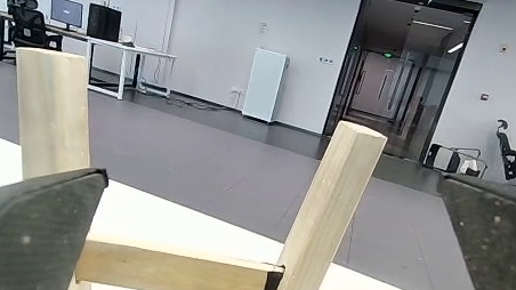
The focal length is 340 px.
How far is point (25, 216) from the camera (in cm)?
6.4
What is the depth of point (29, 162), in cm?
16.6
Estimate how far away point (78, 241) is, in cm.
8.2
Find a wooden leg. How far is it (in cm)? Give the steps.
Pixel: (354, 148)
Edges: (277, 263), (320, 282)
Span in pixels = √((320 − 277)² + (282 − 263)²) = 47 px
Physical span ≈ 2.7 cm
Depth = focal length × physical span / span in pixels = 340 × 2.7 / 47 = 19.5 cm
